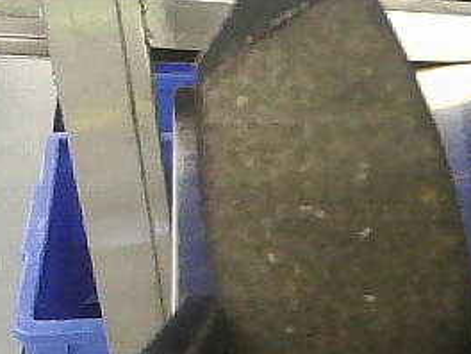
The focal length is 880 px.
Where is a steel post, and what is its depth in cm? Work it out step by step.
Position in the image: (95, 45)
Opposite edges: (50, 56), (145, 42)
Apparent span = √((145 - 50)² + (56 - 42)²) = 96 px
Actual span ≈ 6.2 cm
Depth = focal length · actual span / apparent span = 880 · 6.2 / 96 = 56.8 cm
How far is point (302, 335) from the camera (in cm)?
10.6
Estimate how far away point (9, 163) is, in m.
1.979
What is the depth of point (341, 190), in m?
0.106
